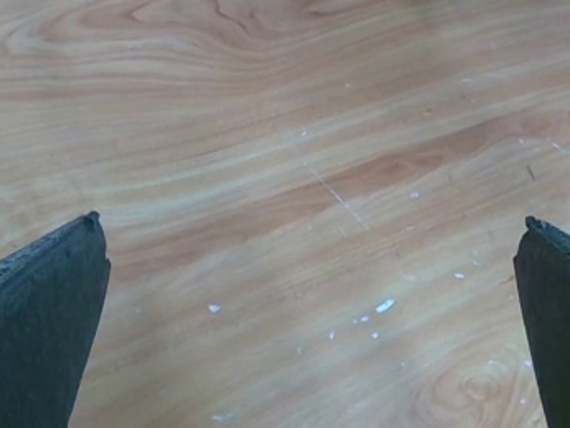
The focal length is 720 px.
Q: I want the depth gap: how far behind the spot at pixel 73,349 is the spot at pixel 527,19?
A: Approximately 25 cm
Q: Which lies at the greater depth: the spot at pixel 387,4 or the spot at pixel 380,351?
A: The spot at pixel 387,4
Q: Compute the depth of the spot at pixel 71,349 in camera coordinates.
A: Approximately 13 cm
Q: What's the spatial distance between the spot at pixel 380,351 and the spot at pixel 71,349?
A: Approximately 18 cm
